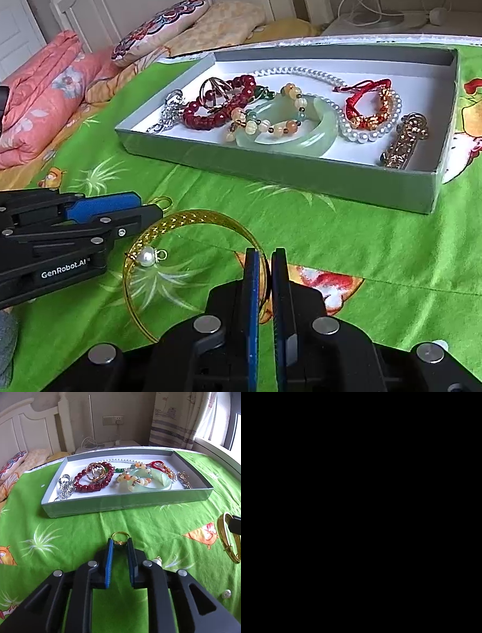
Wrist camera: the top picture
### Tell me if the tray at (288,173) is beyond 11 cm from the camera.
yes

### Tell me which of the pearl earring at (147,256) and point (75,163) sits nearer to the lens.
the pearl earring at (147,256)

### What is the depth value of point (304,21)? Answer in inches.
37.6 in

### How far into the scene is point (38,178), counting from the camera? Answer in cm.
38.4 cm

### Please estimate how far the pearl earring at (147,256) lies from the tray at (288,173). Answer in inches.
4.1 in

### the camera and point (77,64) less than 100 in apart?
yes

